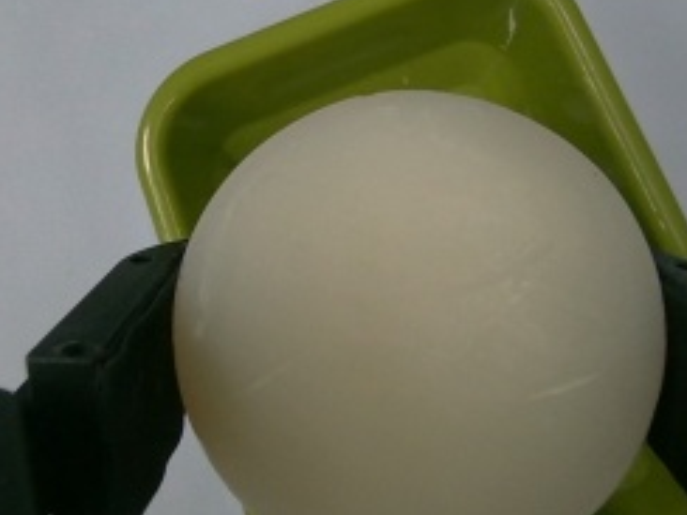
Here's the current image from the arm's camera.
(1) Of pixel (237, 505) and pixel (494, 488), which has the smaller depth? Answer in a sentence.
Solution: Pixel (494, 488) is closest.
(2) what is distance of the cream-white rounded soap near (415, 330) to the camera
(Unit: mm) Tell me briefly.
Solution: 72 mm, roughly.
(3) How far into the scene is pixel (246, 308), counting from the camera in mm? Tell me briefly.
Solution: Somewhere near 75 mm.
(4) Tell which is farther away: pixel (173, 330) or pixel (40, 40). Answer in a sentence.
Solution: Pixel (40, 40) is farther.
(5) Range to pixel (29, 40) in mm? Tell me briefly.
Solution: Approximately 168 mm.
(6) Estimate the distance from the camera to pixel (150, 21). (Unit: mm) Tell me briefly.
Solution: Roughly 164 mm.
